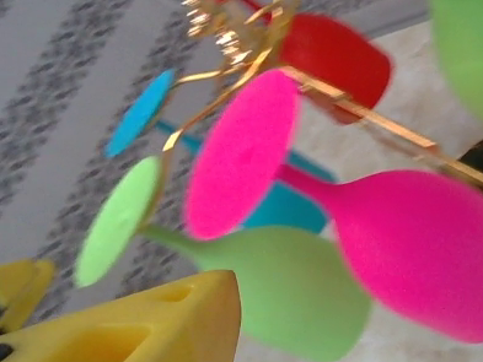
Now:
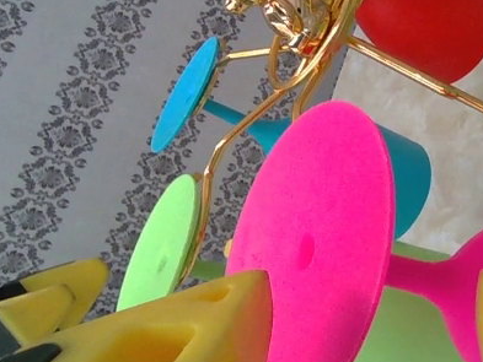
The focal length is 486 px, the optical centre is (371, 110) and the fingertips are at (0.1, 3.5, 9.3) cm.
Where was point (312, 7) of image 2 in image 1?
[252, 38]
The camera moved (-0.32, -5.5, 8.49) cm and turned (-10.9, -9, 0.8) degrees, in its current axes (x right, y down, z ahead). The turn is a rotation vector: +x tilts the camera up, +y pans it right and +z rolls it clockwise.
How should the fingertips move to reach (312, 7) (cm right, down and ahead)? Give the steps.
Same point in image 1: (252, 38)
Lens distortion: small
Corrected for the turn = (252, 38) rotated by (10.9, 9, -0.8) degrees = (325, -56)
Parallax in y = -56 - 7 = -63 px
Pixels from centre = -56 - 110 = -166 px
Depth = (focal length · move down - pixels from centre · move ahead) / parallax = (486 · (-5.5) - (-166) · 8.49) / (-63) = (-2673 - (-1409.34)) / (-63) = -1263.66 / (-63) = 20.1 cm
Right of the camera = (x - centre x) · depth / focal length = (312 - 371) · 20.1 / 486 = -2.4 cm
Down from the camera = (y - centre y) · depth / focal length = (7 - 110) · 20.1 / 486 = -4.3 cm
Offset = (right, down, depth) - fingertips = (-2.4, -4.3, 20.1) - (0.1, 3.5, 9.3) = (-2.5, -7.8, 10.8) cm
Is that point where the fingertips would close? no
